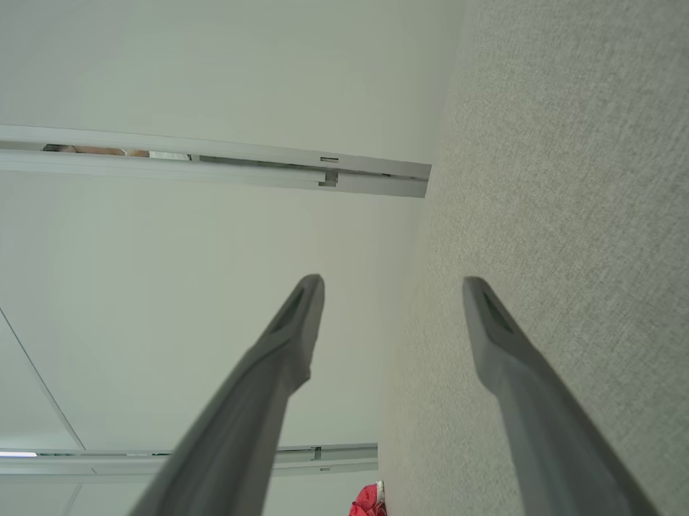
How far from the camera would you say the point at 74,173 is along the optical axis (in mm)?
460

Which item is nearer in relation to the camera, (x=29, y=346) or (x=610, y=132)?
(x=610, y=132)

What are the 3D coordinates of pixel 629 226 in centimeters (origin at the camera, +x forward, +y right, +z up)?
(13.1, 11.4, 1.3)

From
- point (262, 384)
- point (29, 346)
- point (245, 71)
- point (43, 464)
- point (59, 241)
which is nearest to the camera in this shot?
point (262, 384)

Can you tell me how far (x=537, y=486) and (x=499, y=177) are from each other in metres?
0.218

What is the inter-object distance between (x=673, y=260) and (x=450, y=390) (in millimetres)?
241

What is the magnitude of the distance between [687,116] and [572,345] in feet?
0.349

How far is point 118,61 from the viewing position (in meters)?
0.400

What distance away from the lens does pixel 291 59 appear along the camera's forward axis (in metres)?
0.408

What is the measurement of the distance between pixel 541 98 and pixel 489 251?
0.343 feet

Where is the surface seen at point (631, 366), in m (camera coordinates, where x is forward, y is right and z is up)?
(0.129, 0.114, -0.044)

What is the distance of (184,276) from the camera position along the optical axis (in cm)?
54.1

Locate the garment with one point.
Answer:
(368,501)

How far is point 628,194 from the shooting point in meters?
0.132

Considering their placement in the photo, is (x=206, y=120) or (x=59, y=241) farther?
(x=59, y=241)

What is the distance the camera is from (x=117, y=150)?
0.447 meters

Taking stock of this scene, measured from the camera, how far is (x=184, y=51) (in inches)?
15.65

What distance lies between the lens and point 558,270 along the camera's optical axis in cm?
17.3
